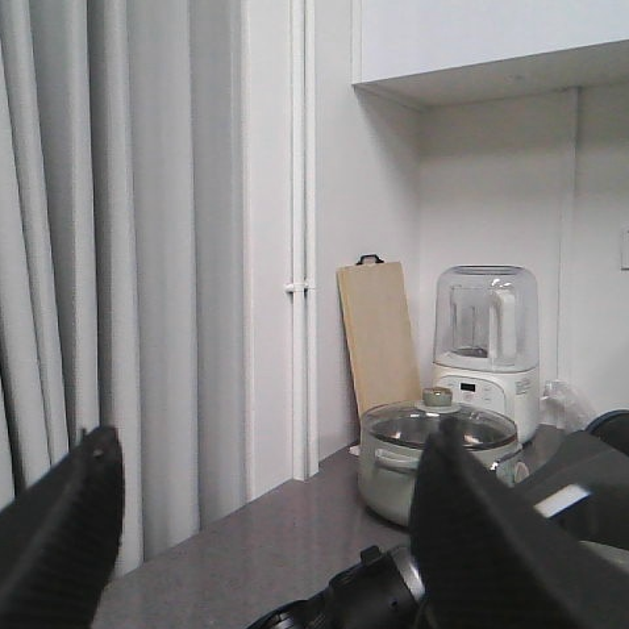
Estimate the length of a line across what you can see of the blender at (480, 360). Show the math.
Actual span ≈ 21.4 cm
Edges: (433, 360), (538, 360)
Apparent span = 538 - 433 = 105 px
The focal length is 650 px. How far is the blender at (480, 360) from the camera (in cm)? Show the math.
Depth = focal length × actual span / apparent span = 650 × 21.4 / 105 = 132.5 cm
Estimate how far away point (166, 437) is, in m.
0.96
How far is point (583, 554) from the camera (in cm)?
7.8
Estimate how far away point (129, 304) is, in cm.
86.8
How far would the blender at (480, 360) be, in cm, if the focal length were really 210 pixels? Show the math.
Depth = focal length × actual span / apparent span = 210 × 21.4 / 105 = 42.8 cm
